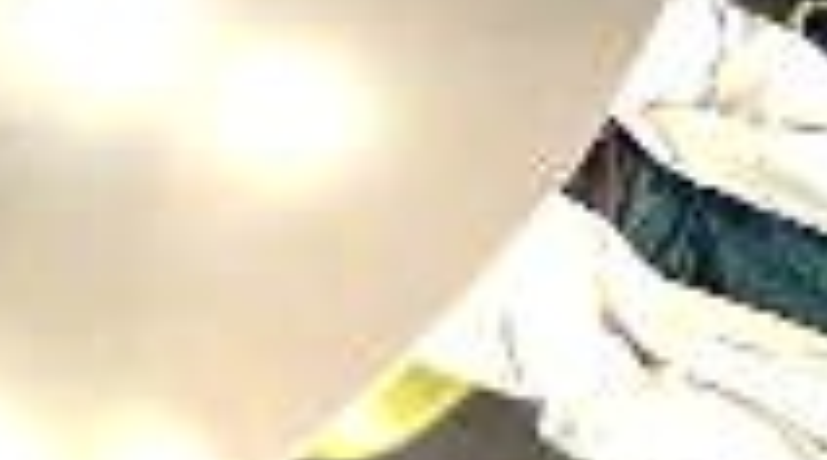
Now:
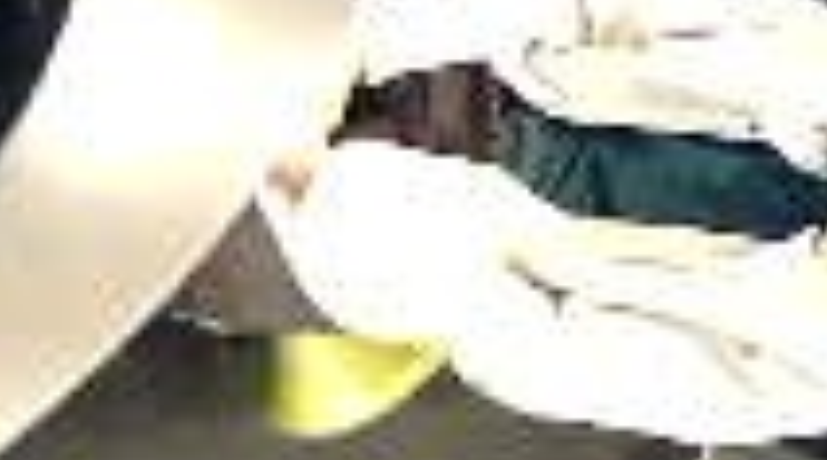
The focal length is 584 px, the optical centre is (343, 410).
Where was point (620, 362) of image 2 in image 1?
[697, 436]
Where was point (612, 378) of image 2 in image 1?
[686, 450]
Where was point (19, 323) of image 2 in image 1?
[248, 366]
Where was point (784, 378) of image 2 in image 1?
out of view
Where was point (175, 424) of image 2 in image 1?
hidden
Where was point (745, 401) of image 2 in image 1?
out of view
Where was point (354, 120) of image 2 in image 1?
hidden
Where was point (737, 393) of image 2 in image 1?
out of view
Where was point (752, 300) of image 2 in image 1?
out of view
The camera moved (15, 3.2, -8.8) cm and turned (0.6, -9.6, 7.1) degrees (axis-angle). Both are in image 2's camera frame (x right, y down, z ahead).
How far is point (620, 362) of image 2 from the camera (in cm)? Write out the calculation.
In image 1: (697, 436)
Lens distortion: too large to triangulate
Depth by eye ≈ 52.1 cm
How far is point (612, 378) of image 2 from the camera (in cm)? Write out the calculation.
In image 1: (686, 450)
Lens distortion: too large to triangulate
Depth by eye ≈ 52.8 cm
